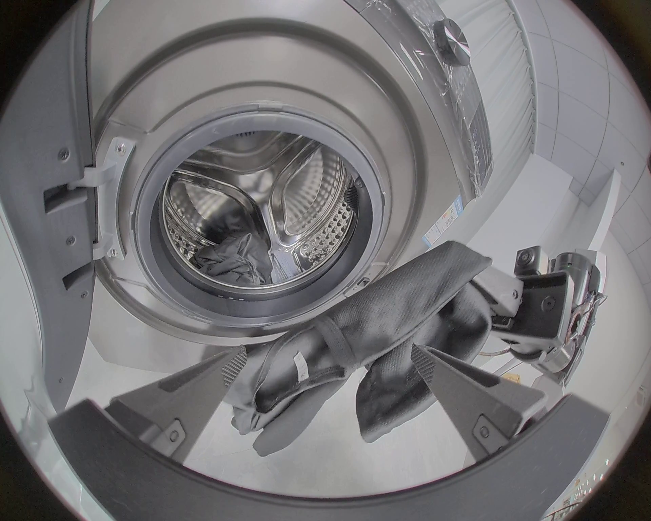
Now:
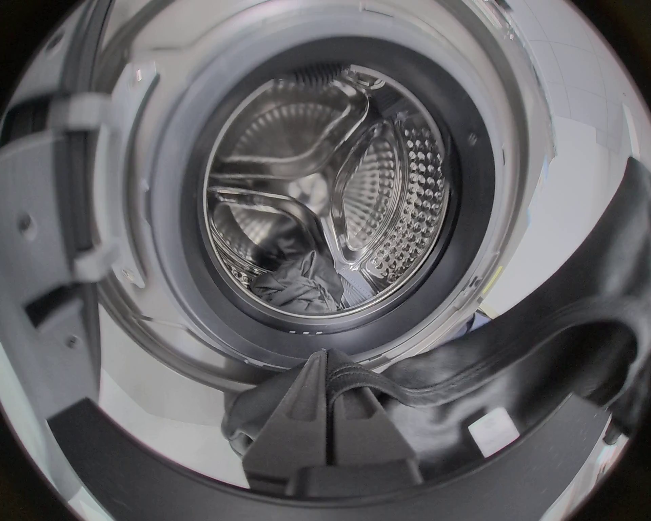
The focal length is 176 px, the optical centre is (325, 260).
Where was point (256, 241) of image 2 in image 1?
[206, 215]
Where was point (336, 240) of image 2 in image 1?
[274, 226]
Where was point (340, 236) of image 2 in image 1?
[279, 222]
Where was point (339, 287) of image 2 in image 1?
[268, 265]
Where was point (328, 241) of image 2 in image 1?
[267, 226]
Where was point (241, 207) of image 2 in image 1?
[196, 186]
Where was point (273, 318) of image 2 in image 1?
[207, 285]
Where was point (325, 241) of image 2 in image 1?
[265, 225]
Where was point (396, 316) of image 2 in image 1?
[298, 296]
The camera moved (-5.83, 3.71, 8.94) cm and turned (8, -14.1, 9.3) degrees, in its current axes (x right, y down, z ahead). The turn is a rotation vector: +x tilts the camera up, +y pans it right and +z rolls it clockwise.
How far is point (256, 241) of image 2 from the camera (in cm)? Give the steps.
Match in image 1: (206, 215)
Lens distortion: too large to triangulate
Depth ≈ 42.0 cm
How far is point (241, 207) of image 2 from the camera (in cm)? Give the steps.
Match in image 1: (196, 186)
Lens distortion: too large to triangulate
Depth ≈ 35.4 cm
